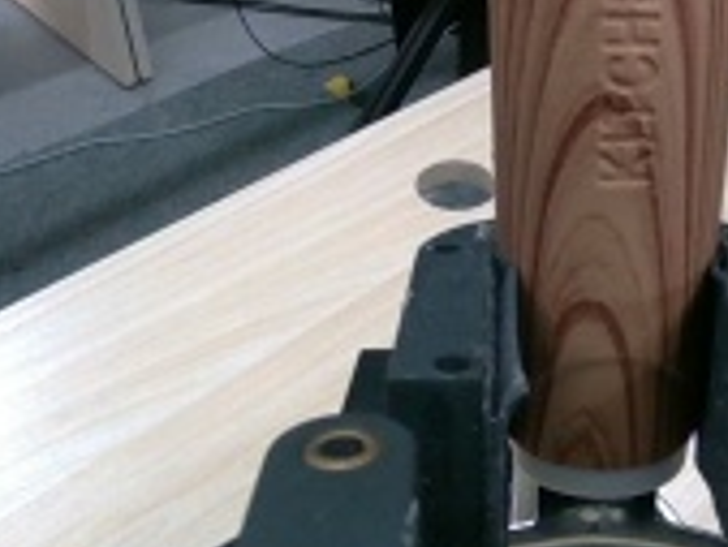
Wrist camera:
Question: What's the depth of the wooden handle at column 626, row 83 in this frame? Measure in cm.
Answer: 8.4 cm

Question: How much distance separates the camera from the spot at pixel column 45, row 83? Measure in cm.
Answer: 182.3 cm

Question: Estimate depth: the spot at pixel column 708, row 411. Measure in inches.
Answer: 3.8 in

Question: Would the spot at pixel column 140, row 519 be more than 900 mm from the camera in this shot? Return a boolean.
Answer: false

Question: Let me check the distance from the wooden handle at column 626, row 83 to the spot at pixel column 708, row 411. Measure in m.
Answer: 0.037 m

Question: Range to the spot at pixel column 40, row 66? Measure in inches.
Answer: 73.7 in

